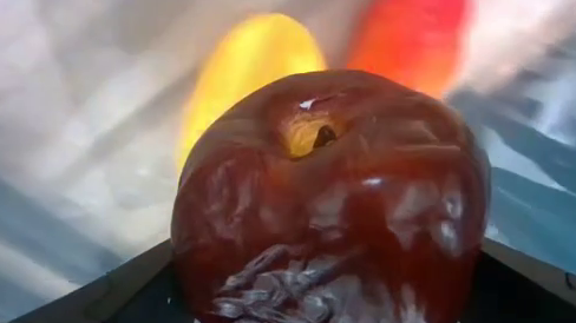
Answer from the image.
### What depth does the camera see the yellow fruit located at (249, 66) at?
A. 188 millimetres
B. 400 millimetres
A

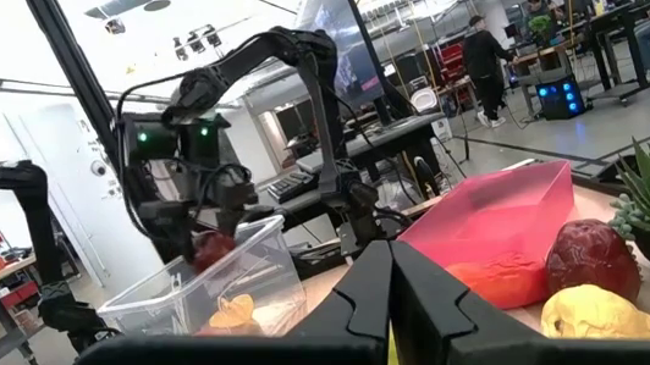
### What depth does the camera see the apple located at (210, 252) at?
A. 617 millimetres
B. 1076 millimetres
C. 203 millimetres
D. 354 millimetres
A

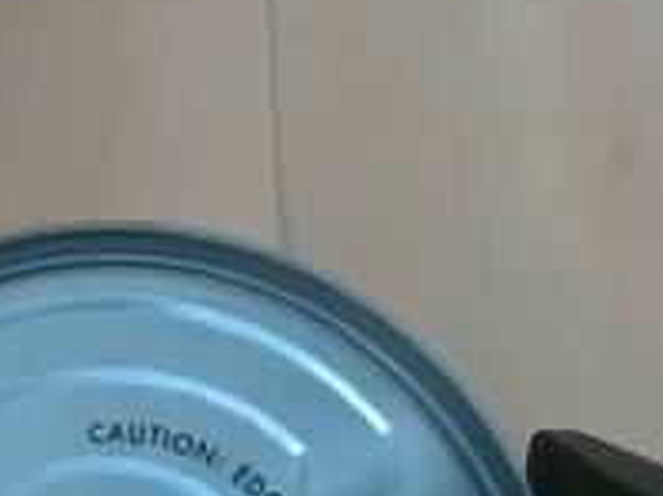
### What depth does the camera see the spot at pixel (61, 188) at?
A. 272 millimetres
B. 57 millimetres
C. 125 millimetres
C

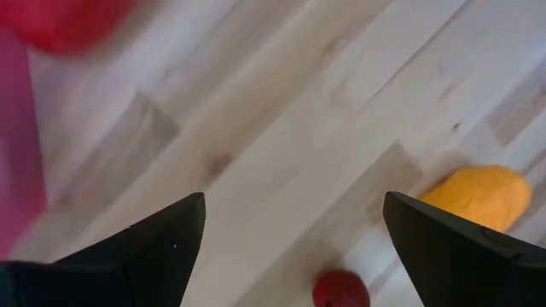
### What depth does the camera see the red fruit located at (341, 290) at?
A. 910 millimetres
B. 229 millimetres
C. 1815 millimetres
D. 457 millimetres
B

